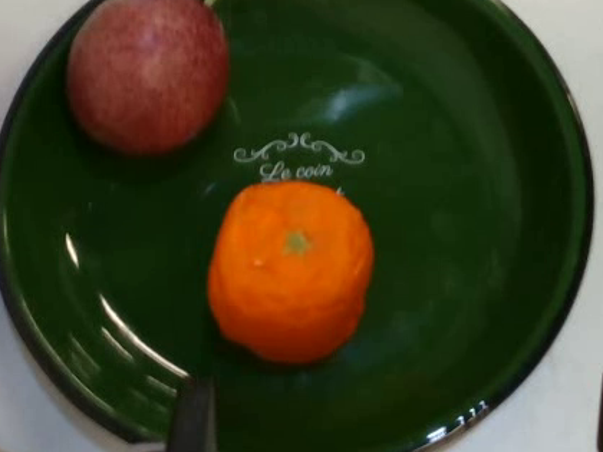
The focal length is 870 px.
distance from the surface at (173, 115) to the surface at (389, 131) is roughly 9.2 centimetres
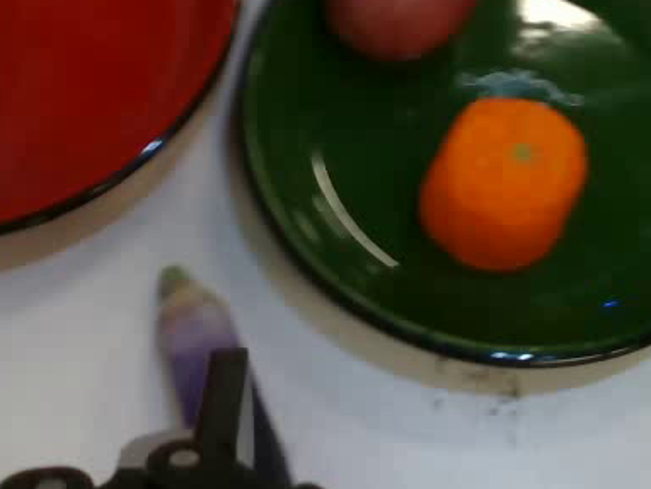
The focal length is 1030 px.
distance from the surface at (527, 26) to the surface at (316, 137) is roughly 11.0 centimetres
